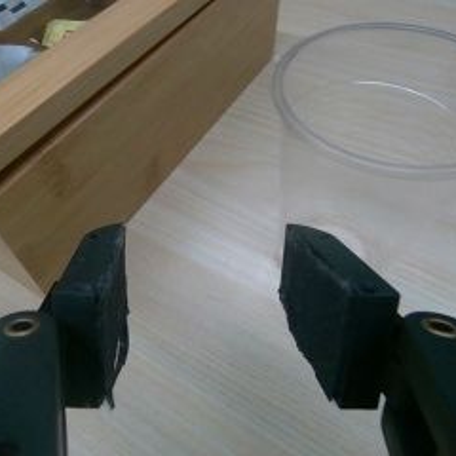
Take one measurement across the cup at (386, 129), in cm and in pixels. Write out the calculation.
True span ≈ 6.9 cm
Edge pixels: (307, 39), (449, 200)
Span in the image = √((449 - 307)² + (200 - 39)²) = 215 px
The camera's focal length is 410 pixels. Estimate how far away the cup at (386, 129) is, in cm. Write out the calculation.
Depth = focal length × true span / span in the image = 410 × 6.9 / 215 = 13.2 cm
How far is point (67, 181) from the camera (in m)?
0.166
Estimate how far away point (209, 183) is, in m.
0.232
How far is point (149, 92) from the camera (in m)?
0.187
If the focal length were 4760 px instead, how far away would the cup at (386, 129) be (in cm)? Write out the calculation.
Depth = focal length × true span / span in the image = 4760 × 6.9 / 215 = 152.8 cm
